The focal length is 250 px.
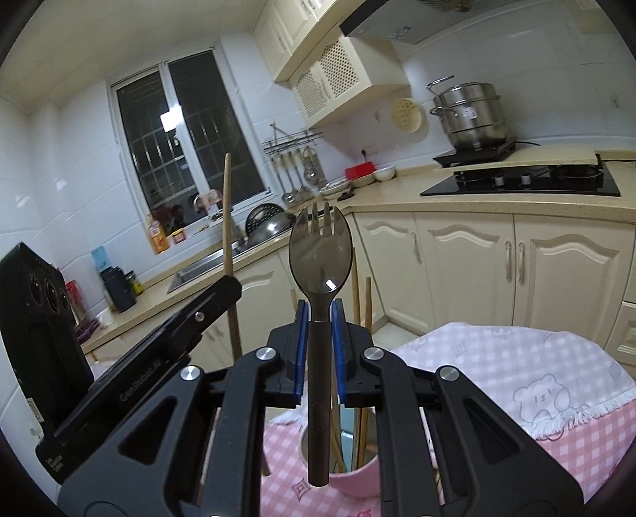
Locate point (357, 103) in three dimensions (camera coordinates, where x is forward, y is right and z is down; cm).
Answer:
(132.5, 23.4, -87.3)

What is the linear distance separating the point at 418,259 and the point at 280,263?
605 mm

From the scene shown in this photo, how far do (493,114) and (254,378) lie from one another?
1000 millimetres

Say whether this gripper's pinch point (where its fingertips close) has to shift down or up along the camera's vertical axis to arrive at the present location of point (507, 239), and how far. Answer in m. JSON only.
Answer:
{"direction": "up", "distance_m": 0.052}

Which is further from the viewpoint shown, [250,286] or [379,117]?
[379,117]

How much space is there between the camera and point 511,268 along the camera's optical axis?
1.933ft

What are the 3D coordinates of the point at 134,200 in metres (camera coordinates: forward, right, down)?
(1.213, -1.180, -0.283)

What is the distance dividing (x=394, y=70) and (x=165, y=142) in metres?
1.520

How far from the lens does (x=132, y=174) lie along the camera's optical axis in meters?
1.234

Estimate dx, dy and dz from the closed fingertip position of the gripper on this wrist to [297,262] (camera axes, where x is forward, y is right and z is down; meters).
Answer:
(0.006, -0.014, -0.027)

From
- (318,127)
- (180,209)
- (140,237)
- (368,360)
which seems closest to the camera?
(368,360)

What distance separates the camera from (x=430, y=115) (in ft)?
3.778

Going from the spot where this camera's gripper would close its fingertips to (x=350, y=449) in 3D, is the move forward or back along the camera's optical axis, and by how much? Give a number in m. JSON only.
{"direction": "forward", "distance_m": 0.045}

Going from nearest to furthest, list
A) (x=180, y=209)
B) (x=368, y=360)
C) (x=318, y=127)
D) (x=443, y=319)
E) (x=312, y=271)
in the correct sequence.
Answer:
(x=368, y=360), (x=312, y=271), (x=443, y=319), (x=180, y=209), (x=318, y=127)

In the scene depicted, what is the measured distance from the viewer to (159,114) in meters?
1.276

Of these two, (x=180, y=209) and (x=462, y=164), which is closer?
(x=462, y=164)

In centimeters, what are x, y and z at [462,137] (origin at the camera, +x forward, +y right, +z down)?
(75.6, 54.0, -40.6)

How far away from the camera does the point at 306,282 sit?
5.07 inches

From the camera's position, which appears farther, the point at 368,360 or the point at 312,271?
the point at 312,271

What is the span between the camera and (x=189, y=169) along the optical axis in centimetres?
144.5

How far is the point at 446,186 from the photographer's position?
874 mm

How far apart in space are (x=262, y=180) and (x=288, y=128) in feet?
1.405

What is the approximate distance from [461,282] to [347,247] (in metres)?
0.866

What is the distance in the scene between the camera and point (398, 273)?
1149 millimetres

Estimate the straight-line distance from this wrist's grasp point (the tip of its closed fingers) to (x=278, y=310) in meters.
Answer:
1.041

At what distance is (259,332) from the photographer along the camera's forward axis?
1.081 metres

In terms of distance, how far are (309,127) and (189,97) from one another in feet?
3.079
